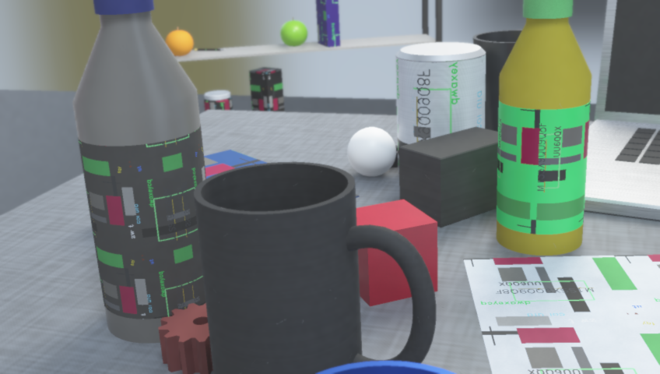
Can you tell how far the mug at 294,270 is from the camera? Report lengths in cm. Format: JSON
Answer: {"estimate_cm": 31.8}
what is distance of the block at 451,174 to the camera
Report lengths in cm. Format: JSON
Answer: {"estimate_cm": 56.7}
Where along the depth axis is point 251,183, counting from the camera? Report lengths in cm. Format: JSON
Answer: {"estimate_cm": 37.2}
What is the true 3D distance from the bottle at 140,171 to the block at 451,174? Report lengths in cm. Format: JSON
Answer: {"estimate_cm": 24.5}
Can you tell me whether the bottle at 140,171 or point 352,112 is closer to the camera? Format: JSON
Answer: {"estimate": "bottle at 140,171"}
